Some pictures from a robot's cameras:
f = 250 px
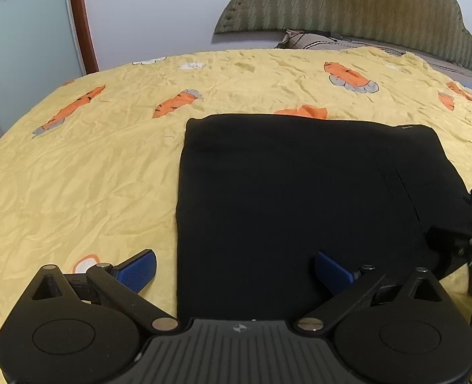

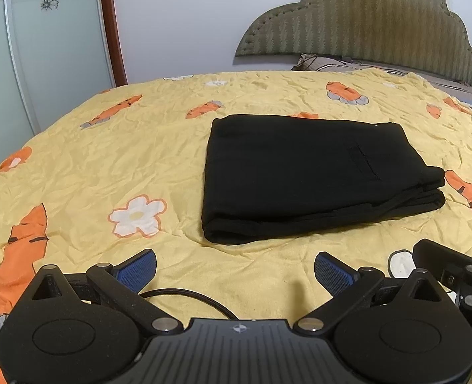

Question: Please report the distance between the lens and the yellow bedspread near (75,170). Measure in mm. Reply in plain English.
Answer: Looking through the camera, the yellow bedspread near (75,170) is about 319mm away.

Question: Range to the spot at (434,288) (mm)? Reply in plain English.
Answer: The spot at (434,288) is at a depth of 67mm.

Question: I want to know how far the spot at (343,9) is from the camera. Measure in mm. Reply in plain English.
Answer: The estimated depth of the spot at (343,9) from the camera is 1028mm.

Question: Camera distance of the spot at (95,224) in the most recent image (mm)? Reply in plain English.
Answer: The spot at (95,224) in the most recent image lies at roughly 225mm from the camera.

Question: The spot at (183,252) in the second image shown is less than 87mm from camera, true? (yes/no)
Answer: no

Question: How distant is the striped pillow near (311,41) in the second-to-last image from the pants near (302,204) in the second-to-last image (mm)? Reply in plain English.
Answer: In the real scene, the pants near (302,204) in the second-to-last image and the striped pillow near (311,41) in the second-to-last image are separated by 1022mm, point to point.

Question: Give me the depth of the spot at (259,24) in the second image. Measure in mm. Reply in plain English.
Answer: The camera depth at the spot at (259,24) in the second image is 1147mm.

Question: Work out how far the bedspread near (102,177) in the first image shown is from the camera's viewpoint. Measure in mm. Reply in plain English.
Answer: Relative to the camera, the bedspread near (102,177) in the first image shown sits at a depth of 232mm.

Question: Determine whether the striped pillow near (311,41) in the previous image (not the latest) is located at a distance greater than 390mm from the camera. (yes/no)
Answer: yes

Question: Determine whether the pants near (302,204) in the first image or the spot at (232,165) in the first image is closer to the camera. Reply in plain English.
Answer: From the camera's viewpoint, the closer of the pants near (302,204) in the first image and the spot at (232,165) in the first image is the pants near (302,204) in the first image.

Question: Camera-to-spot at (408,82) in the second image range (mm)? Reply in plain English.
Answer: Measured from the camera, the spot at (408,82) in the second image is 711mm away.

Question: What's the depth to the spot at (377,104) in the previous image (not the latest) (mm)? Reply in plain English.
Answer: The estimated depth of the spot at (377,104) in the previous image (not the latest) from the camera is 335mm.

